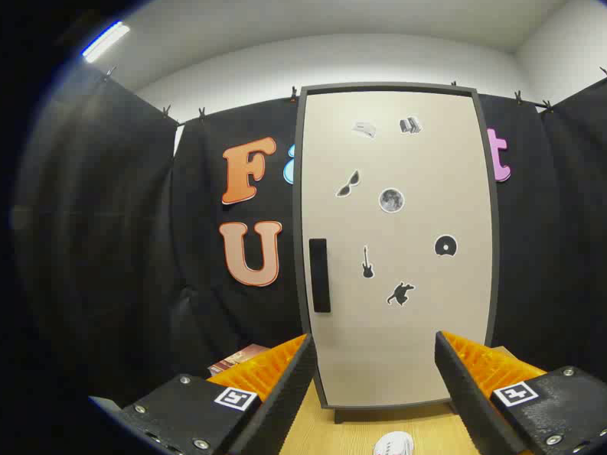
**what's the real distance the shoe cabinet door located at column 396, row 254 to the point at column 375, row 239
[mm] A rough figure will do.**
about 46 millimeters

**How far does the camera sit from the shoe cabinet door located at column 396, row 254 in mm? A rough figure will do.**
about 395 millimeters

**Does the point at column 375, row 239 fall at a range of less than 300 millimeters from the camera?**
no

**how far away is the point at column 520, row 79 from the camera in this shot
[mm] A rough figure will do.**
about 922 millimeters

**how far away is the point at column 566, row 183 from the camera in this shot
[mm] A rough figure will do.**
about 709 millimeters

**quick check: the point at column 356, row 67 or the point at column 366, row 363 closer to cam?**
the point at column 366, row 363

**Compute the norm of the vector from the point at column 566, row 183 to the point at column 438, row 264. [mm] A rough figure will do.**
about 1149 millimeters

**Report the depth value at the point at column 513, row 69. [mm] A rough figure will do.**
about 944 millimeters

